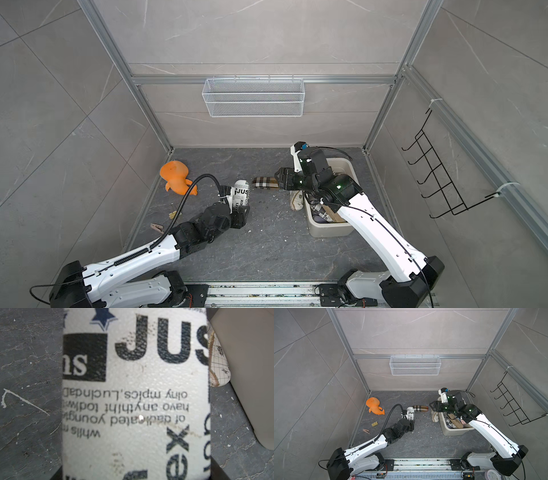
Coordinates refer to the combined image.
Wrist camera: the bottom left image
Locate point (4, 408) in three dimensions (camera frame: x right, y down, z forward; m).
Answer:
(-0.176, 0.016, 0.235)

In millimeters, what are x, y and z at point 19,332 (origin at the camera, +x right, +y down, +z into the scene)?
(-189, -93, 267)

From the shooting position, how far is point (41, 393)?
0.826 ft

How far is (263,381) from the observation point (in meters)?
0.282

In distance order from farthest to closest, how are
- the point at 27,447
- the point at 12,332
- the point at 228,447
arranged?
the point at 228,447 > the point at 12,332 > the point at 27,447

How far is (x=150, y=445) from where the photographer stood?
2.53 inches

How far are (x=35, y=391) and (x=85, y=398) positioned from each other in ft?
0.744

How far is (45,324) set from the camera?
28.2 centimetres

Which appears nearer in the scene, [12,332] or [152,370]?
[152,370]

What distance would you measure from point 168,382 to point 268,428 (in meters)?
0.325

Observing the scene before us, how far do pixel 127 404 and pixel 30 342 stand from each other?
10.86 inches

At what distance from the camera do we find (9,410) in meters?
0.236

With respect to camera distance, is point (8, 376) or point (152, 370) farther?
point (8, 376)

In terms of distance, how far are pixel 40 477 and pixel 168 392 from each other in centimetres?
22.7

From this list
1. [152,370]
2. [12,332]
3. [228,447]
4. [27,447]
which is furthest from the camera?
[228,447]

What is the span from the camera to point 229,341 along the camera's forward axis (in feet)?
1.052

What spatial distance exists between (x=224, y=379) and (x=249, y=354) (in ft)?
0.193

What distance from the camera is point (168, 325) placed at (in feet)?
0.201

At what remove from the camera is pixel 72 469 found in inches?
2.72

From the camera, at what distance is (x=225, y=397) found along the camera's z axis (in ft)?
1.121

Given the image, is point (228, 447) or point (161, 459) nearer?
point (161, 459)

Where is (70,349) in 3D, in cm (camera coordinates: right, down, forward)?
(-2.5, -1.6, 6.3)

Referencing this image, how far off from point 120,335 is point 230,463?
31.8 centimetres
